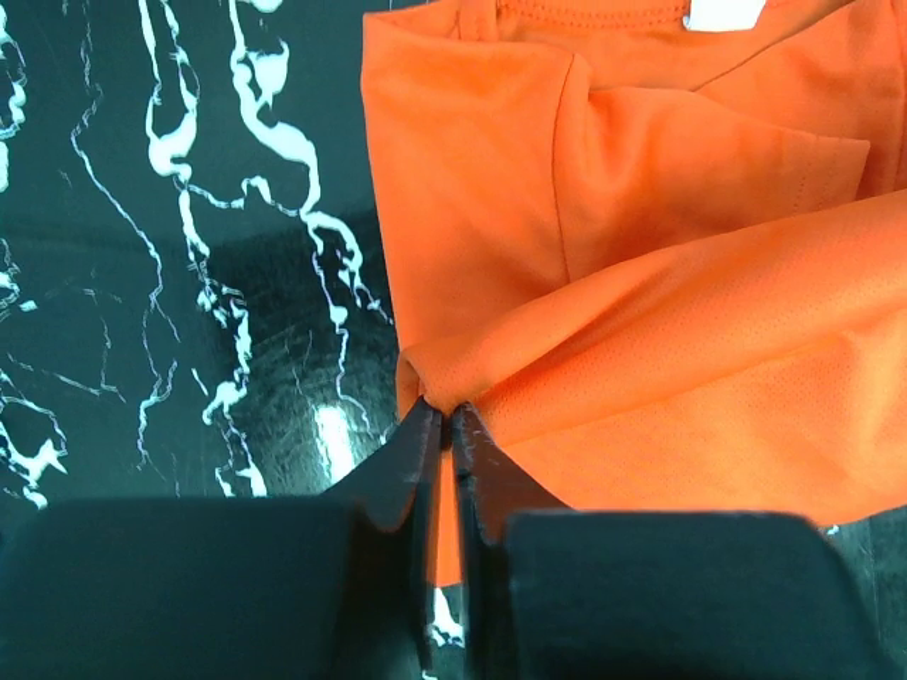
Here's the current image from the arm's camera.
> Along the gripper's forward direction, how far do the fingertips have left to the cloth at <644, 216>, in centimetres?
Around 8.8 cm.
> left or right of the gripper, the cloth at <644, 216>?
Right.
